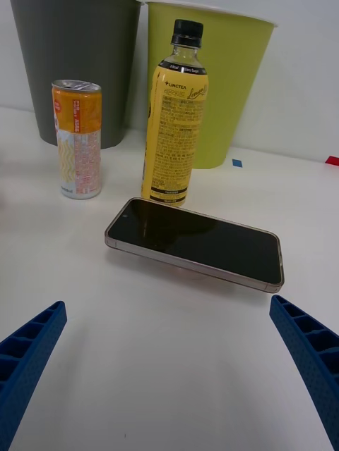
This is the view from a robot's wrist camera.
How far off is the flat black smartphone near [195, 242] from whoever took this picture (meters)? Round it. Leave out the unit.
0.26
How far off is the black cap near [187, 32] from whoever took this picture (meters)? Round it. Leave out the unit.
0.27
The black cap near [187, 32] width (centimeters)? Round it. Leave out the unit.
3
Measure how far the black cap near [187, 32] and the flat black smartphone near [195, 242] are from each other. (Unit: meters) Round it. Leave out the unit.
0.21
